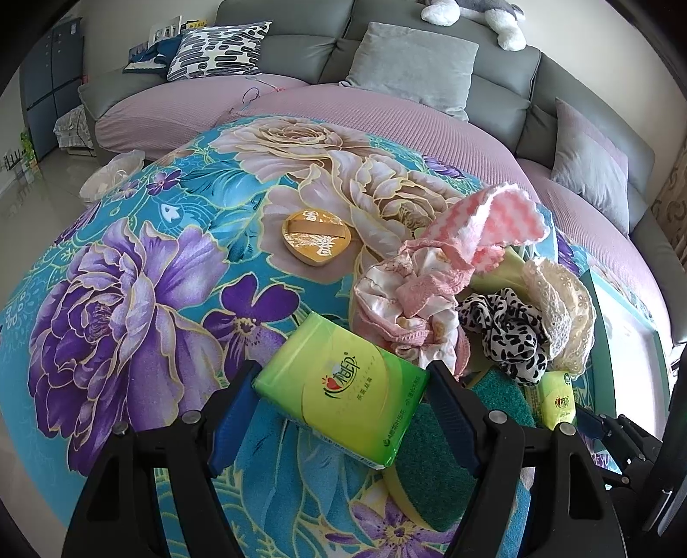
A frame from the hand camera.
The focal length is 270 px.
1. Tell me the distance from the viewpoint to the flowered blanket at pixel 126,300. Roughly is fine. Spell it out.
Fifteen centimetres
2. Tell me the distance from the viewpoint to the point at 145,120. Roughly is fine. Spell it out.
Fifty-three centimetres
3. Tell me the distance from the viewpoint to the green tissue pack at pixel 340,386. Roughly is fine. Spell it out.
Ten centimetres
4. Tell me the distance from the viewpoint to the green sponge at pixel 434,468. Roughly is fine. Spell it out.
Ten centimetres
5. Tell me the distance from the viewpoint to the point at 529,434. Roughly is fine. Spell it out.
Six centimetres
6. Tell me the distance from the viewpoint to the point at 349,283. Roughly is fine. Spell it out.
Twenty centimetres
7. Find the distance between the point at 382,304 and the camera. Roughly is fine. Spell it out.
Fifteen centimetres
